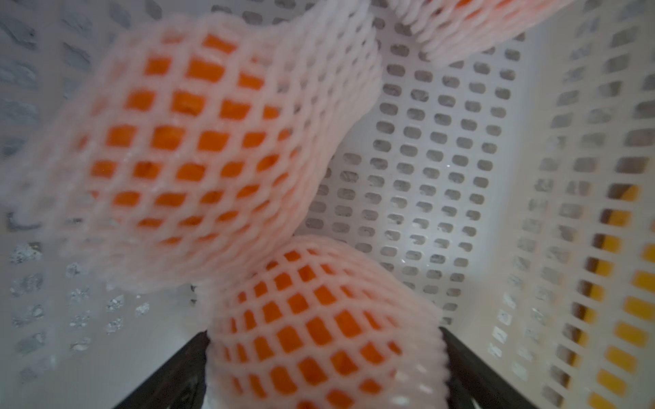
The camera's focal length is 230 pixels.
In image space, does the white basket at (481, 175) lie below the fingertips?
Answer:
no
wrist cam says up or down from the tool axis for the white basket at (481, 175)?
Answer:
up
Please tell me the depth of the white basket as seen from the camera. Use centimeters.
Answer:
13.6
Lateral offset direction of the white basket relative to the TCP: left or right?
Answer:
right
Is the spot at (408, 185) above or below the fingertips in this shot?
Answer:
above
